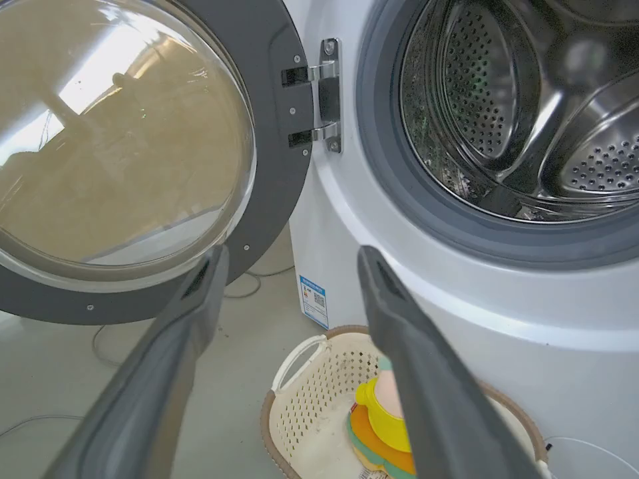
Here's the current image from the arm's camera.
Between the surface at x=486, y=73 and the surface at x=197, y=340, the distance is 76.0 centimeters.
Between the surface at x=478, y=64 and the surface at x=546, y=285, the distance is 49.9 centimeters.
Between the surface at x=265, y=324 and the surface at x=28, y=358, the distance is 57.0 centimeters.
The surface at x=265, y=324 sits 75.3 centimeters from the camera.
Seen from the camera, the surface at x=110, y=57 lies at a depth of 27.3 centimeters.
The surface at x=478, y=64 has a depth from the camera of 65.9 centimeters.
